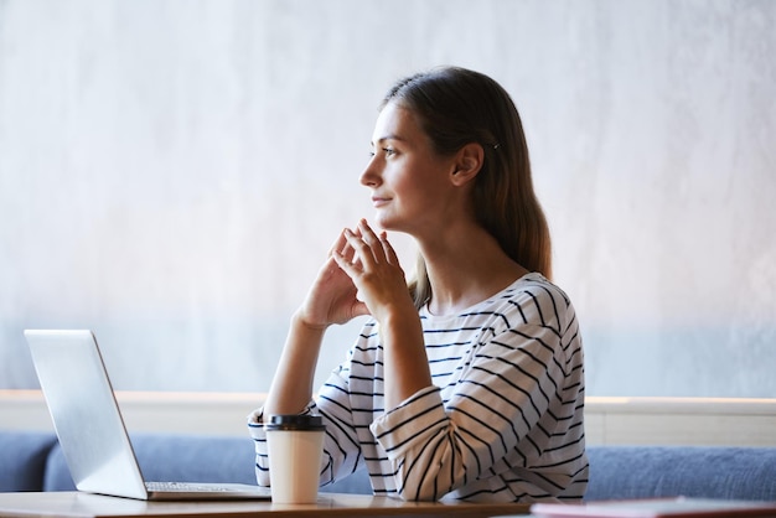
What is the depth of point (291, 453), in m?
2.728
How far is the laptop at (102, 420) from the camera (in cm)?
284.3
